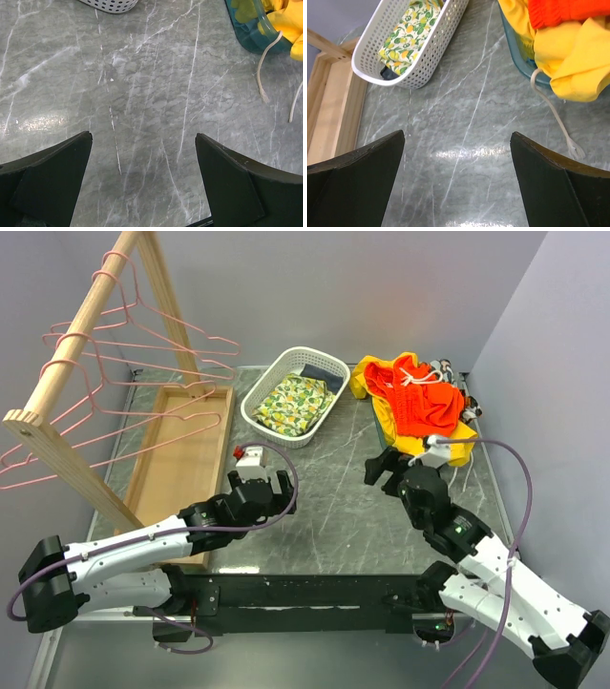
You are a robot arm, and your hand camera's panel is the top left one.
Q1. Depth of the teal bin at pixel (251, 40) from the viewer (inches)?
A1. 15.2 inches.

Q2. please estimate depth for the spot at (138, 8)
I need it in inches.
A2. 13.3 inches.

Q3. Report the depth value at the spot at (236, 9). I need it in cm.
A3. 39.5 centimetres.

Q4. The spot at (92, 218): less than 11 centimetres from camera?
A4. No.

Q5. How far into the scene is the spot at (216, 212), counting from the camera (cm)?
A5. 10.3 centimetres.

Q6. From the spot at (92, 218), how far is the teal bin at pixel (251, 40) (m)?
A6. 0.441 metres.

